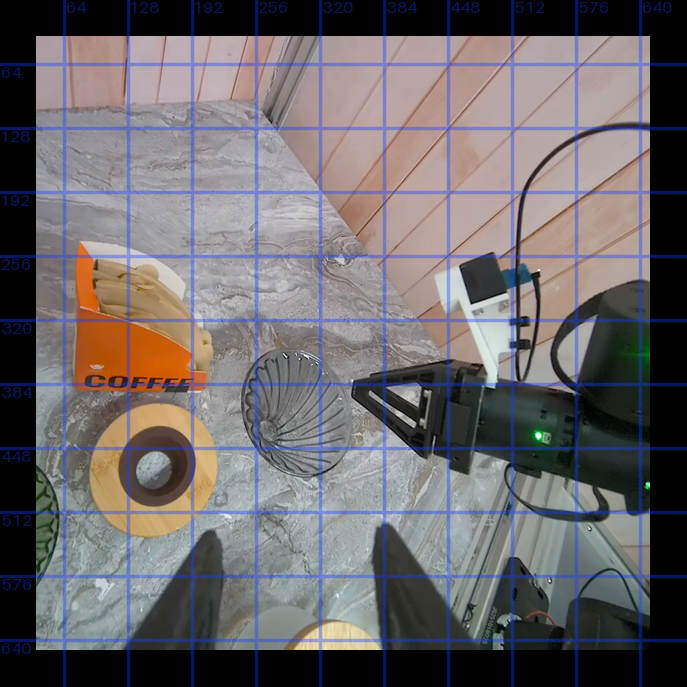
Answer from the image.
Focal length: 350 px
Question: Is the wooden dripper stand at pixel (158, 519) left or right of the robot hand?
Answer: left

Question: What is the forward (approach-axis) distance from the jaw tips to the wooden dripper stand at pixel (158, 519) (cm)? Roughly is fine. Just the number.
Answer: 13

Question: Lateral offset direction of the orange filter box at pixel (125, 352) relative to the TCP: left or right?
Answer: left

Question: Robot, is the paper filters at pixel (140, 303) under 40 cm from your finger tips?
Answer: yes

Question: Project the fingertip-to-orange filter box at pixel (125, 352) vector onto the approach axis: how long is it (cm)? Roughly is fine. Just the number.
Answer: 18

